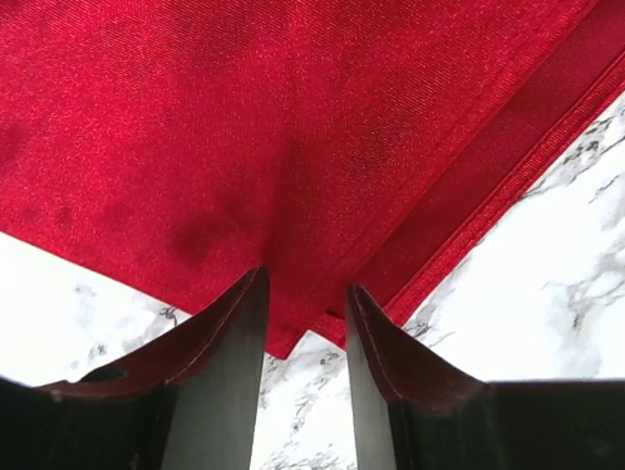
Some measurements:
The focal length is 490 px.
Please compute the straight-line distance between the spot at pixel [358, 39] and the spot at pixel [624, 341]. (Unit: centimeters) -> roughly 13.4cm
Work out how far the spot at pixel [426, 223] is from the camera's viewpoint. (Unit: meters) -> 0.139m or so.
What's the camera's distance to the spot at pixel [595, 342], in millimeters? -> About 164mm.
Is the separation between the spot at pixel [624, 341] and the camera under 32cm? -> Yep.
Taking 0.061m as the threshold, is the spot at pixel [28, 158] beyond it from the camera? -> Yep.
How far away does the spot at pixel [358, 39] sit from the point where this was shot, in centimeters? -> Approximately 11.3cm.
